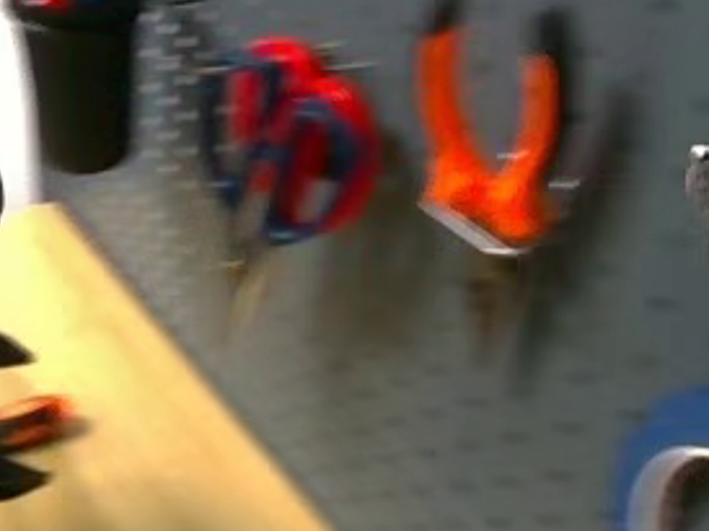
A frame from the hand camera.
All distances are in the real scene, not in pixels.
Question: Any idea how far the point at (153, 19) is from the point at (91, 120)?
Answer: 8.8 cm

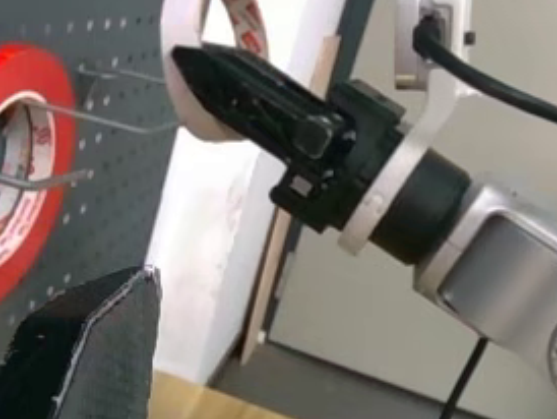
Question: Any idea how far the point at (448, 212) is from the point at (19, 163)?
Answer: 19.2 cm

